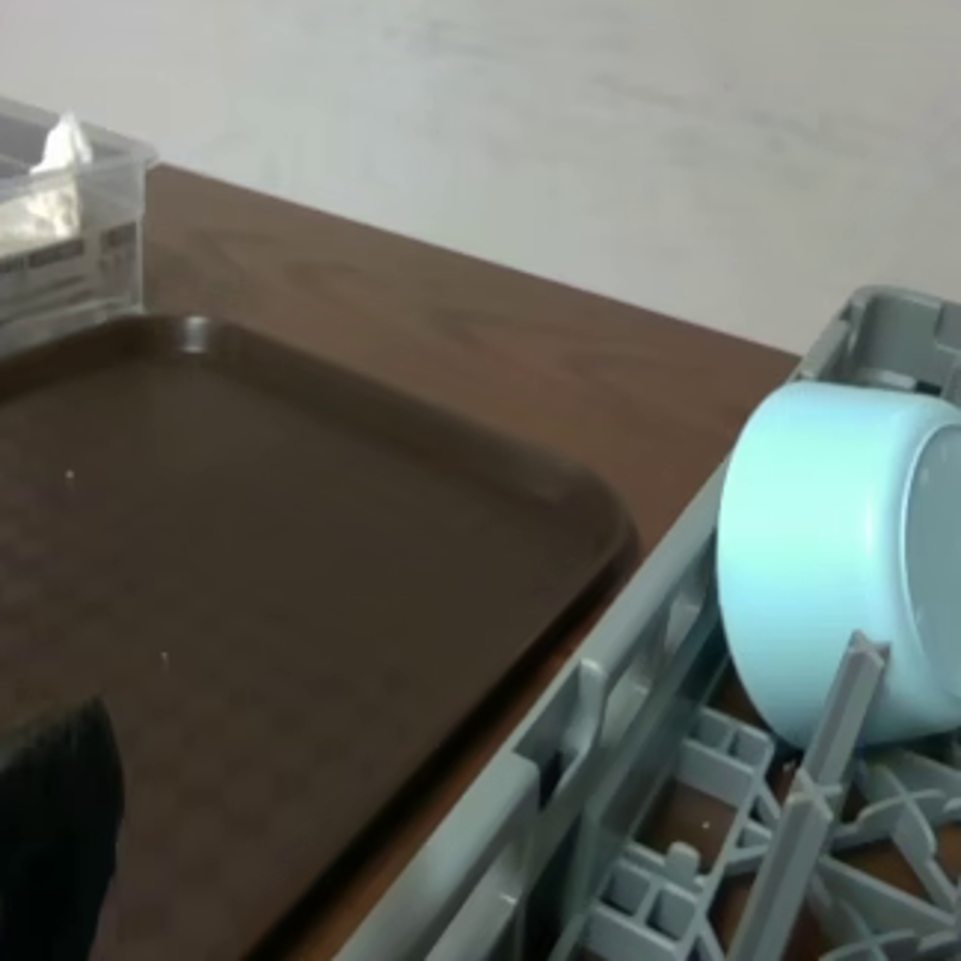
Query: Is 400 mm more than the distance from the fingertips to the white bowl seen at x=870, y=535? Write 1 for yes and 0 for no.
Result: 1
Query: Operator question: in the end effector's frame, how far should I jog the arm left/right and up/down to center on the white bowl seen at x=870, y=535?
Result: right 66 mm / down 64 mm
